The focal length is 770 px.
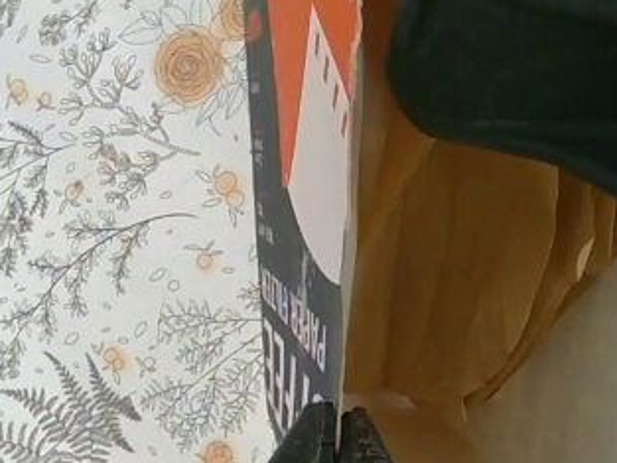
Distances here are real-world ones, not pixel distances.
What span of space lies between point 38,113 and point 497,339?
357mm

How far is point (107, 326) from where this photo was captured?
43.0cm

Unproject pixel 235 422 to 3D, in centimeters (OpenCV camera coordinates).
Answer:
(-3.9, 10.2, 40.3)

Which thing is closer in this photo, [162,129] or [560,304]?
[560,304]

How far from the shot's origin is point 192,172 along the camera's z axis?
0.417 m

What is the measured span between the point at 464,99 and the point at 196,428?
0.343 meters

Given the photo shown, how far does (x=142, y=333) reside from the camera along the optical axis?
423 mm

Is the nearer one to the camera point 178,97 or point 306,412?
point 306,412

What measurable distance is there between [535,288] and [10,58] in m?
0.389

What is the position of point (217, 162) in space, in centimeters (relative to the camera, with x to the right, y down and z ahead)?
(-4.7, -3.5, 41.2)

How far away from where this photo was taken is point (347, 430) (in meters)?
0.122

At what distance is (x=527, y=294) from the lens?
0.499 ft

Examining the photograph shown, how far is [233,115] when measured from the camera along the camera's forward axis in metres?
0.410

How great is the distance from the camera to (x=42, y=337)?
44.4 cm

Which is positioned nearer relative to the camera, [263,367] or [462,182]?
[462,182]

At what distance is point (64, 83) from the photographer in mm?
444

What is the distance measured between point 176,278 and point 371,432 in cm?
30.9
